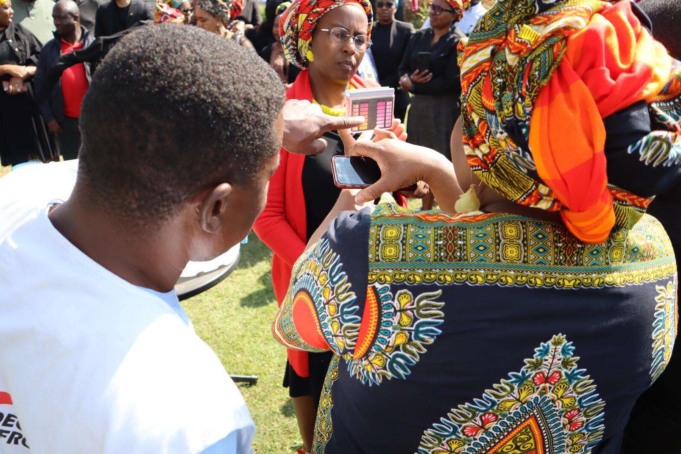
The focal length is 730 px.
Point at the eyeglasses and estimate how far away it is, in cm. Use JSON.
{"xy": [346, 36], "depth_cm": 186.8}
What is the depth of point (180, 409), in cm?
89.6
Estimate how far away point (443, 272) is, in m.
1.061
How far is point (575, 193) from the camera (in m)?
0.984
